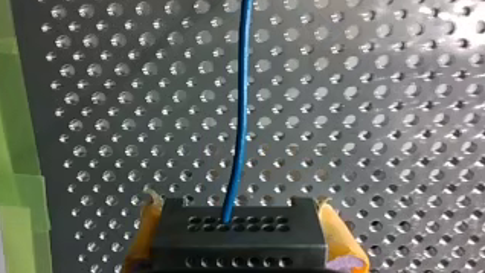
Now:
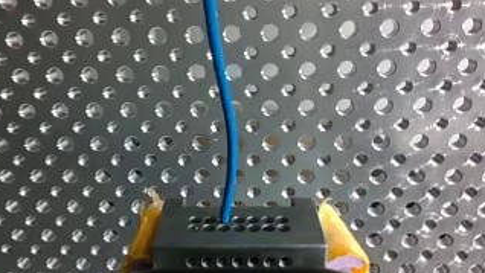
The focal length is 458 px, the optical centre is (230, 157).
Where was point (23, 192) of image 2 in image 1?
[101, 236]
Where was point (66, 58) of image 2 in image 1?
[140, 138]
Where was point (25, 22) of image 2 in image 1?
[111, 112]
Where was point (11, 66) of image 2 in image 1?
[99, 143]
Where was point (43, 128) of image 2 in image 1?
[120, 189]
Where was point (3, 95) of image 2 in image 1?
[91, 164]
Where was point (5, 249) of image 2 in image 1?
out of view
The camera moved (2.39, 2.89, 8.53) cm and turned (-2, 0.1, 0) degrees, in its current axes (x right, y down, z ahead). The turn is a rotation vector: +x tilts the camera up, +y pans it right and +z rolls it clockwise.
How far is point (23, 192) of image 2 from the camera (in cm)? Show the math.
Match in image 1: (101, 236)
Lens distortion: small
Corrected for the turn = (101, 236) rotated by (2, -0.1, 0) degrees = (101, 220)
Parallax in x = 101 - 23 = 78 px
Pixels from centre = 101 - 230 = -129 px
Depth = (focal length * move right - pixels from centre * move ahead) / parallax = (458 * 2.39 - (-129) * 8.53) / 78 = (1094.62 - (-1100.37)) / 78 = 2194.99 / 78 = 28.1 cm
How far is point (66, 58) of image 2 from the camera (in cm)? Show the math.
Match in image 1: (140, 138)
Lens distortion: small
Corrected for the turn = (140, 138) rotated by (2, -0.1, 0) degrees = (139, 122)
Parallax in x = 139 - 66 = 73 px
Pixels from centre = 139 - 230 = -91 px
Depth = (focal length * move right - pixels from centre * move ahead) / parallax = (458 * 2.39 - (-91) * 8.53) / 73 = (1094.62 - (-776.23)) / 73 = 1870.85 / 73 = 25.6 cm
